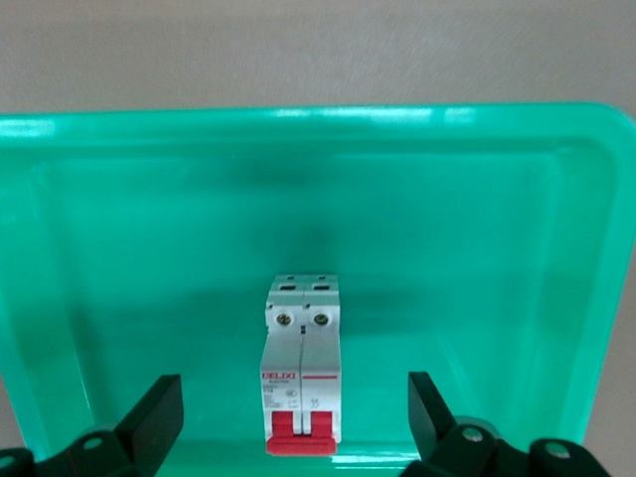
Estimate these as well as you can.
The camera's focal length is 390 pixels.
- Set the gripper width for the breaker: how wide is it?
- Roughly 1.3 inches.
- Work out how long the breaker is.
- Roughly 3.4 inches.
- What's the z-distance of the breaker from the camera?
- Roughly 6.4 inches.
